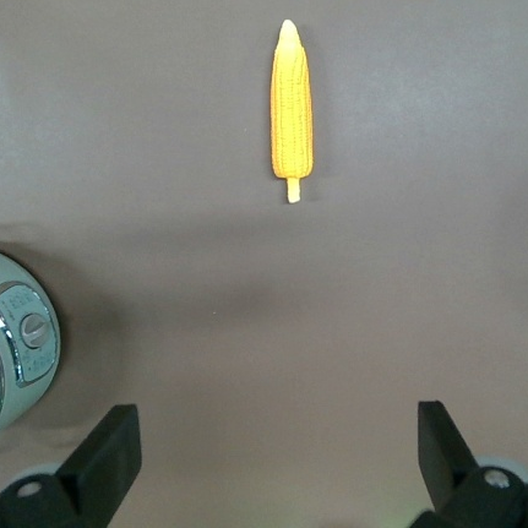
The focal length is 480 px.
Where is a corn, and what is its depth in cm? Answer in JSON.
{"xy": [290, 139], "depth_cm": 54.2}
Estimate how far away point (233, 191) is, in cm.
60.1
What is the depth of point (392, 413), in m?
0.648
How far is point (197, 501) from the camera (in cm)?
67.9
